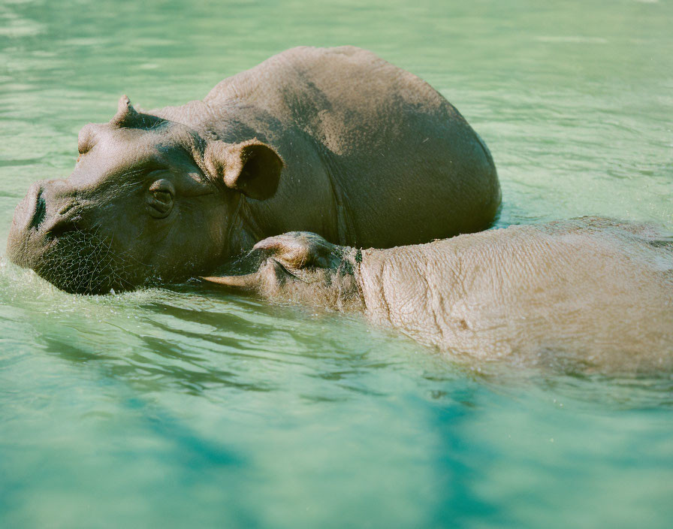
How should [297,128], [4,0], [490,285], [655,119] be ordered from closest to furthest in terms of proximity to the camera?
1. [490,285]
2. [297,128]
3. [655,119]
4. [4,0]

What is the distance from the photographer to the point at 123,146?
15.2 ft

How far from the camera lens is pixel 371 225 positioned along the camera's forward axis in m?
5.57

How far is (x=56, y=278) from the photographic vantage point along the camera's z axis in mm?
4461

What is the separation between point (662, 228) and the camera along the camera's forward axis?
498 cm

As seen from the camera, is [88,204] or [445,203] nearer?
[88,204]

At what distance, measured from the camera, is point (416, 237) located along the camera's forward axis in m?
5.76

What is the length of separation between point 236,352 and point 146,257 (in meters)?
0.86

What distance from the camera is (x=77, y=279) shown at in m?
4.51

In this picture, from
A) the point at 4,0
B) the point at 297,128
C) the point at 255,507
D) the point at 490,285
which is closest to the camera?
the point at 255,507

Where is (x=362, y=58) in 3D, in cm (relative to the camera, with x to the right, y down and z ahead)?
(18, -139, 595)

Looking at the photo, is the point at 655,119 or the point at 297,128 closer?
the point at 297,128

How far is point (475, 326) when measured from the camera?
4.06 metres

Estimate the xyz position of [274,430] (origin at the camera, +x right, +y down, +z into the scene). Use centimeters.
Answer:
(-24, 65, 342)

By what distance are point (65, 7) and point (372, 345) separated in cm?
1320

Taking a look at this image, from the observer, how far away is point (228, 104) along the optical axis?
531cm

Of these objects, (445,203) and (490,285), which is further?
(445,203)

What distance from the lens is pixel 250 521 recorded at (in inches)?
113

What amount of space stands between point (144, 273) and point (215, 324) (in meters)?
0.51

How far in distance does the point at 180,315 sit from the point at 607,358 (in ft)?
6.97

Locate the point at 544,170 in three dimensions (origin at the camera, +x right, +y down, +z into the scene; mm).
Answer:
(1839, -828, 7766)

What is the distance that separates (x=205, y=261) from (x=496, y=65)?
8010mm

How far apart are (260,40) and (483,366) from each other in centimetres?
1025
